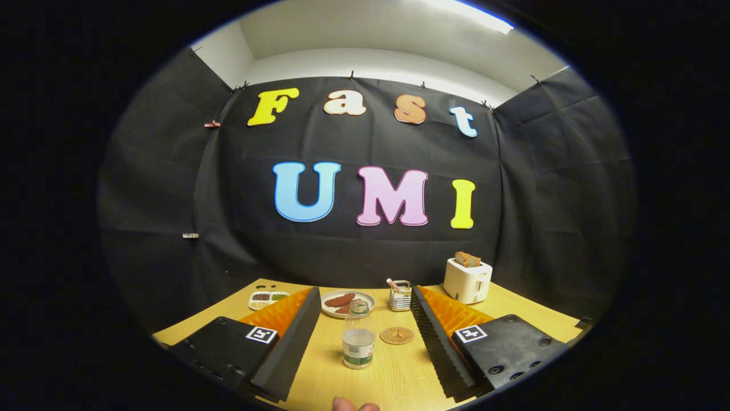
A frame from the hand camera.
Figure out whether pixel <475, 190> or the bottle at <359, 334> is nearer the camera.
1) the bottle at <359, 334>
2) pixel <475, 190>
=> 1)
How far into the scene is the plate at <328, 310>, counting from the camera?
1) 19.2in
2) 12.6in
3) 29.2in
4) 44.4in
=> 1)
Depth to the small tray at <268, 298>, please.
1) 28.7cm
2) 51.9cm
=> 2)
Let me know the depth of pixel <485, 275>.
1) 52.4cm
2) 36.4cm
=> 1)
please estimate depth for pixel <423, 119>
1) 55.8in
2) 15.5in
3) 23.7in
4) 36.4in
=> 4)
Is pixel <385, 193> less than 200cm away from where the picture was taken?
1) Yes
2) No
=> 1)
